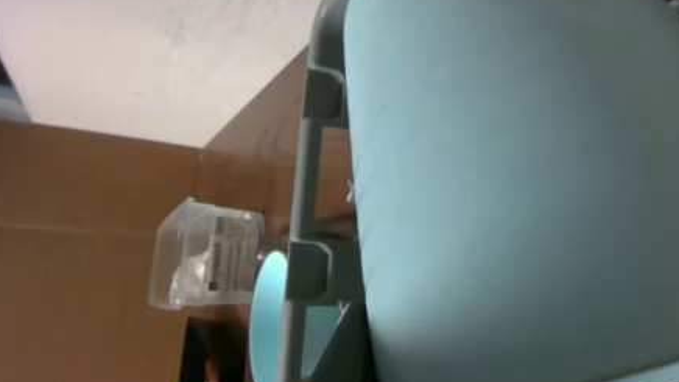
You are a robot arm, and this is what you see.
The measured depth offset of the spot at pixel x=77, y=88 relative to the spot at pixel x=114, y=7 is 30.4 centimetres.
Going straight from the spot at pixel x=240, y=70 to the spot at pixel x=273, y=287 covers 36.2 centimetres.
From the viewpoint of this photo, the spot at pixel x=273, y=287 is 48.3 centimetres away.
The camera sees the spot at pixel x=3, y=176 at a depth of 110.3 centimetres.
